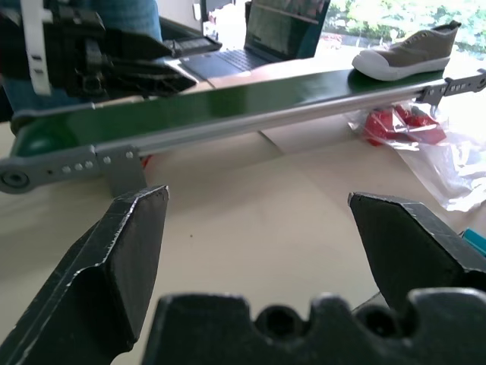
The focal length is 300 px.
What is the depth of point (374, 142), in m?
0.42
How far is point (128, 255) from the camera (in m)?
0.07
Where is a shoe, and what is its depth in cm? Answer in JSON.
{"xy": [424, 52], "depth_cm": 43.0}
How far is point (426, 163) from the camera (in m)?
0.37
